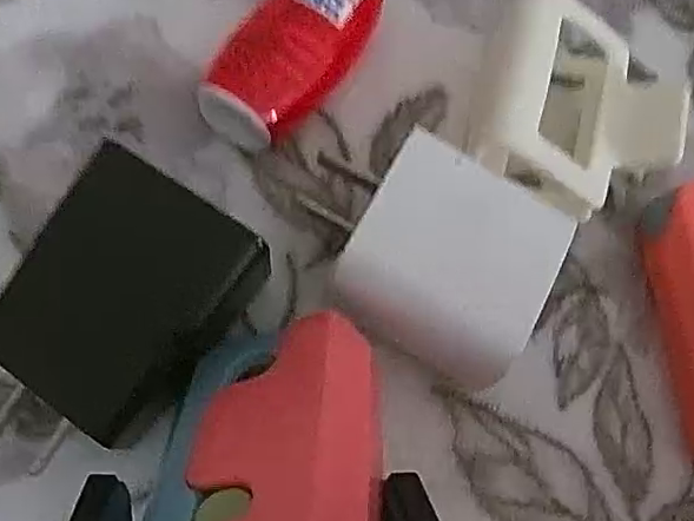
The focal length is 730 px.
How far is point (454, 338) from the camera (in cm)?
14.1
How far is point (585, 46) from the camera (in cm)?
15.8
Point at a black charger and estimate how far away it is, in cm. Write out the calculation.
Location: (124, 289)
Endpoints: (50, 407), (196, 193)
Span in pixels = √((196 − 50)² + (407 − 193)²) = 259 px
Actual span ≈ 5.1 cm
Depth = focal length × actual span ÷ span in pixels = 730 × 5.1 ÷ 259 = 14.4 cm
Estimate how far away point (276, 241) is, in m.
0.170
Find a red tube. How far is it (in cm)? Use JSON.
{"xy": [296, 52], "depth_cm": 16.0}
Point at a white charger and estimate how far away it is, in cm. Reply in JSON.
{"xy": [455, 266], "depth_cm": 14.1}
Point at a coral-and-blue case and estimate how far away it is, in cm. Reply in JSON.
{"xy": [268, 502], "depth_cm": 10.6}
